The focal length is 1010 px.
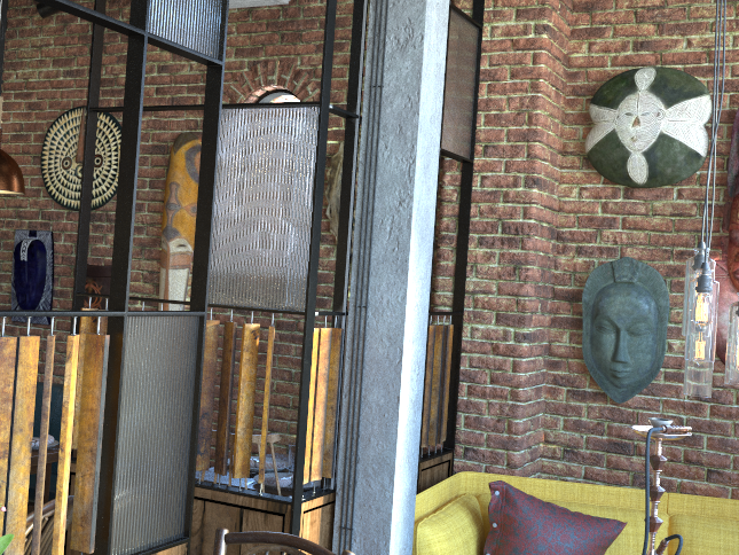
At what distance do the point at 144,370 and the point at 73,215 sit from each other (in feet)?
12.0

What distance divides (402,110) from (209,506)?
56.9 inches

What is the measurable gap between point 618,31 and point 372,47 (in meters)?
1.63

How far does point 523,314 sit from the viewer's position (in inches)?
171

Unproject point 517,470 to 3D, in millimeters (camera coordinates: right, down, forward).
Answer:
(625, 817, 4329)

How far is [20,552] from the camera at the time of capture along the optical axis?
212cm

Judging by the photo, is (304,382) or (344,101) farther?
(344,101)

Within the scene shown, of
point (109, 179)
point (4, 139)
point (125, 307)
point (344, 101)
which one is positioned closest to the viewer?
point (125, 307)

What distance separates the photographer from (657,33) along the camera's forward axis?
4491 millimetres

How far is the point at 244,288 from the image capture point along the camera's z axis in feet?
10.8

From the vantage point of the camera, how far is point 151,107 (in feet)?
11.3

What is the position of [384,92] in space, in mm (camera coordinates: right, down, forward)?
(47, -617, 3360)

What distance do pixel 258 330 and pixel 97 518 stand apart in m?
1.04

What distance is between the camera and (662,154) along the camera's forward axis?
4.34 meters

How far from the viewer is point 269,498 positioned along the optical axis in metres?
3.20

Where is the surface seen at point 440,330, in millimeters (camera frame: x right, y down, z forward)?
(294, 221, 4230)

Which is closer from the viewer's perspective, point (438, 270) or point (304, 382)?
point (304, 382)

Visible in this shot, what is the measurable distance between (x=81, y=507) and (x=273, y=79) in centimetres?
340

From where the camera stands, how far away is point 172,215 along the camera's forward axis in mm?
5440

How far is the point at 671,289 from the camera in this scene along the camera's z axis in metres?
4.42

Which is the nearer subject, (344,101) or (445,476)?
(445,476)

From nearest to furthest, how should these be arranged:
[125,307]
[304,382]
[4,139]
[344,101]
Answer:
[125,307] → [304,382] → [344,101] → [4,139]

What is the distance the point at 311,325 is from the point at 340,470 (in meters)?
0.54
